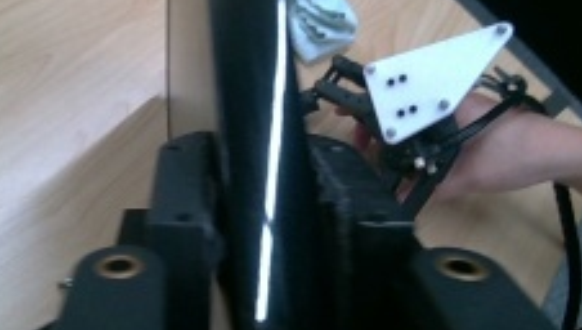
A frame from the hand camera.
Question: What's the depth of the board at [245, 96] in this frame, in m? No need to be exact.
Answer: Somewhere near 0.09 m.

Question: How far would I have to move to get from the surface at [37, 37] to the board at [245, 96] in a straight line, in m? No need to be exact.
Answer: About 0.36 m.

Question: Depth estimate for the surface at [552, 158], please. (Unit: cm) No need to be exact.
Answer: Maybe 42 cm.

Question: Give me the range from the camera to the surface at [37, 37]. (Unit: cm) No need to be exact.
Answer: The surface at [37, 37] sits about 39 cm away.

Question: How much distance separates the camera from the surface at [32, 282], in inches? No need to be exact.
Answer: The surface at [32, 282] sits about 12 in away.

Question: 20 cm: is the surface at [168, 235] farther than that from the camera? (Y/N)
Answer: N

